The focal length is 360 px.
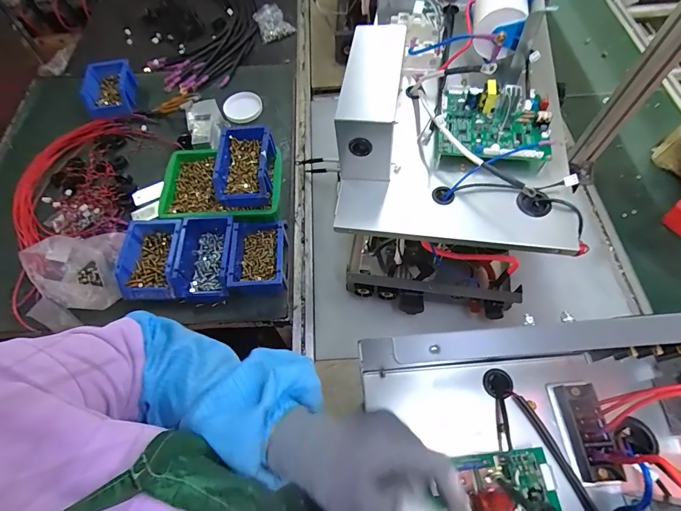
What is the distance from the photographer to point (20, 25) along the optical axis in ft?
6.01

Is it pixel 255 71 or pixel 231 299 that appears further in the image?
pixel 255 71

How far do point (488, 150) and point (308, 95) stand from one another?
685 mm

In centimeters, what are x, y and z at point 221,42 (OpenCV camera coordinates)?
(-36.6, -65.6, 112.1)

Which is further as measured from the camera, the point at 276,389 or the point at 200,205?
the point at 200,205

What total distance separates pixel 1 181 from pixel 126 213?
1.103ft

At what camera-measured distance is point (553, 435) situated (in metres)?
0.35

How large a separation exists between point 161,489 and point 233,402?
0.08m

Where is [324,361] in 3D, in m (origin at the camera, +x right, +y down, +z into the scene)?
(-0.030, 0.201, 0.684)

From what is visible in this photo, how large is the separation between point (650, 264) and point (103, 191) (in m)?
1.17

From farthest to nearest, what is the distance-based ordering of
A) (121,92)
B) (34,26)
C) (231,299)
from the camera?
(34,26) → (121,92) → (231,299)

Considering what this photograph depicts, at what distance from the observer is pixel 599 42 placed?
1060 millimetres

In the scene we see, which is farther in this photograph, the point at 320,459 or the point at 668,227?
the point at 668,227

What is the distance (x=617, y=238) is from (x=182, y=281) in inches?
35.42

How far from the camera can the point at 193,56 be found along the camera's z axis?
1.06 meters

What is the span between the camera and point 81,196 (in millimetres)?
785

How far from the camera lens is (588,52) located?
103.2 centimetres

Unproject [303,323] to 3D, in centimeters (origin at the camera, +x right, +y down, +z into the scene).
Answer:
(-7.5, 13.8, 73.4)

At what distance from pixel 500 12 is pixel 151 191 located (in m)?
0.76

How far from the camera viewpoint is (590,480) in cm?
32.4

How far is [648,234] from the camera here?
2.513ft

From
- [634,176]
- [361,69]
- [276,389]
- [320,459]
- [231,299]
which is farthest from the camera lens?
[634,176]

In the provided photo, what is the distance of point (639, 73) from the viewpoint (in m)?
0.63
